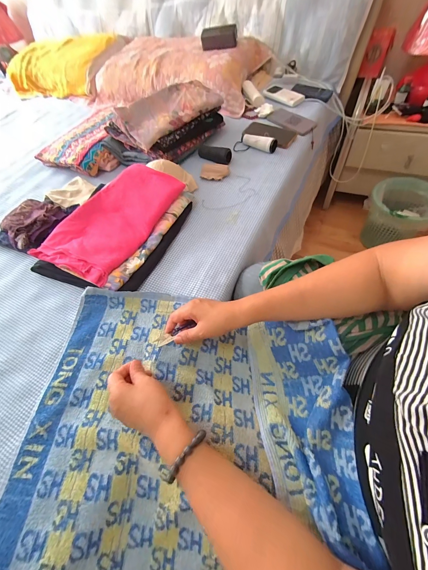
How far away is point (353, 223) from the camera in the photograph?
3.661ft

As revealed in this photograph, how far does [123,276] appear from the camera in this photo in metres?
0.46

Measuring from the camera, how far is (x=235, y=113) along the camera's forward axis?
0.83 metres

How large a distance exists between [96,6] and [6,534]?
1.85 m

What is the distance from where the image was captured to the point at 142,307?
0.46 m

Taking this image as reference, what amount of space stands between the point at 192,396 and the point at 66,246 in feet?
1.29

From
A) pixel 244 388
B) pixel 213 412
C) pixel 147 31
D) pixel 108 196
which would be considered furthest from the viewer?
pixel 147 31

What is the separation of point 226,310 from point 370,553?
1.018 ft

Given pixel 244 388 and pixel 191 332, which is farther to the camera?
pixel 244 388

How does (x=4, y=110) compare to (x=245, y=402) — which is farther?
(x=4, y=110)

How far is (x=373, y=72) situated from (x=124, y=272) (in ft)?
4.46

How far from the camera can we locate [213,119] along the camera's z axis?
71.7 cm

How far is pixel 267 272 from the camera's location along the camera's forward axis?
45.4 cm

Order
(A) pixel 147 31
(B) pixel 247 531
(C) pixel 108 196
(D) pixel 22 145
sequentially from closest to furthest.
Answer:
(B) pixel 247 531 < (C) pixel 108 196 < (D) pixel 22 145 < (A) pixel 147 31

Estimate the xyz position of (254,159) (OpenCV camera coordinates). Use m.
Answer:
(0.121, -0.379, 0.697)

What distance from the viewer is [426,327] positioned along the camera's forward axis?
233mm

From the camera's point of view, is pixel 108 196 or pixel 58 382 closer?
pixel 58 382

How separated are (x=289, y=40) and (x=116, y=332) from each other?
4.012 ft

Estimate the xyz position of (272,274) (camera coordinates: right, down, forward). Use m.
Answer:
(0.113, -0.020, 0.452)

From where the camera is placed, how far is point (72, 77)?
1.02 meters

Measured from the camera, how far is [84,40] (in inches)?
42.28

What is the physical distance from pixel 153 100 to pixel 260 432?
0.84 metres

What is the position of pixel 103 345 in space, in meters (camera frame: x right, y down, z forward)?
(-0.197, 0.108, 0.420)
